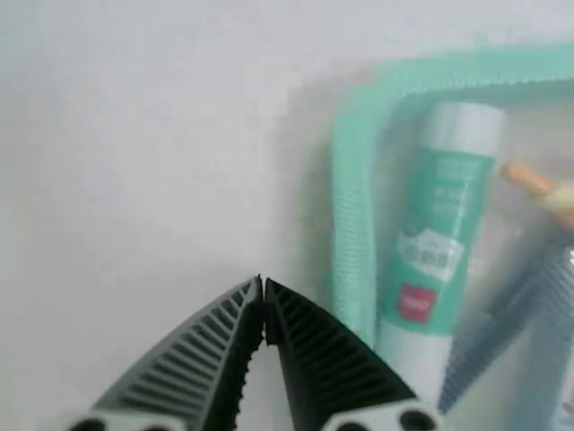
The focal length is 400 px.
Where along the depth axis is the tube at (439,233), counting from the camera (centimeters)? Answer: about 14.2 cm
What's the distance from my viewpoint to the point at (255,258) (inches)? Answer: about 5.9 in
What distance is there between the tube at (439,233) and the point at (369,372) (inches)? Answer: about 2.7 in
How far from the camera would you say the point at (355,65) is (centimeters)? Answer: about 14.6 cm
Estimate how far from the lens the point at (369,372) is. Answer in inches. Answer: about 3.6 in
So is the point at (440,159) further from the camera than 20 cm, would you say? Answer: nope
